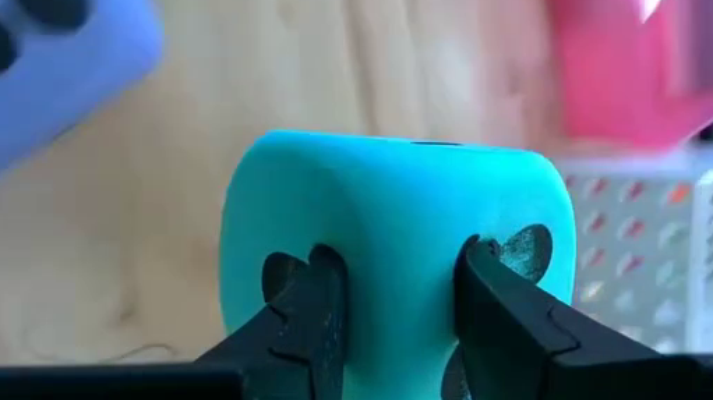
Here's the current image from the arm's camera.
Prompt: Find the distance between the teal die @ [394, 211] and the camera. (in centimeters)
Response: 9.2

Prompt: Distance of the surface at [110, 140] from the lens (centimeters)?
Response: 18.5

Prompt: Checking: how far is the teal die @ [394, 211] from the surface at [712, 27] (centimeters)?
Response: 45.0

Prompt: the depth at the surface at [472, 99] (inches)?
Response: 11.4

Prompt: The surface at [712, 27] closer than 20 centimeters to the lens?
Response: No

